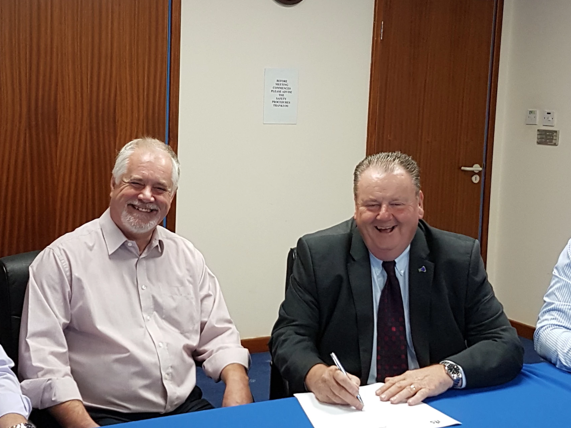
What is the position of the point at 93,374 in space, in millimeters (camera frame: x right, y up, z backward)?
(-559, -468, -2411)

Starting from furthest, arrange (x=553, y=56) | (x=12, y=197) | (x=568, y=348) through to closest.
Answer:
(x=553, y=56) → (x=12, y=197) → (x=568, y=348)

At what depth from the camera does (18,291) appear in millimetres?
2433

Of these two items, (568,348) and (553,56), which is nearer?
(568,348)

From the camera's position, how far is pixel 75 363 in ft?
7.93

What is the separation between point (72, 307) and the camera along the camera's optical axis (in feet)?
7.91

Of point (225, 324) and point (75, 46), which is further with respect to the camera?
point (75, 46)

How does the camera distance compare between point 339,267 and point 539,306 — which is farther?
point 539,306

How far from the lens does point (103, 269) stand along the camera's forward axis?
8.06 ft

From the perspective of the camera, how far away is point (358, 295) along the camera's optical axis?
2.32 metres

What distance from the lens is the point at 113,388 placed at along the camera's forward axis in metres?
2.42

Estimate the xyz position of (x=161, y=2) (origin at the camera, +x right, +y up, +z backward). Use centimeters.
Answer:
(-64, 108, -421)

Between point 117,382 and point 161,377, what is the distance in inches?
5.1

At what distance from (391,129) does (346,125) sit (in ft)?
1.10

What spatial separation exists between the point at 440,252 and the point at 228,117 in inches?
91.9

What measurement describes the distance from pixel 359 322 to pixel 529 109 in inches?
132

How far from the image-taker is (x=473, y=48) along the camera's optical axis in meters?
5.22

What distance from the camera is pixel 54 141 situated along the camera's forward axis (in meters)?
4.05

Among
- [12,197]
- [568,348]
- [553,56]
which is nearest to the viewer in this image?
[568,348]

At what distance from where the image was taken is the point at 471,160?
17.6ft

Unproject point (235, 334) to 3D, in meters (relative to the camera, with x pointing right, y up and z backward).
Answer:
(-0.16, -0.38, -2.63)

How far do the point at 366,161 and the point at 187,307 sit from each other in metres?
0.72

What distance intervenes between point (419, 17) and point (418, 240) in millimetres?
2932
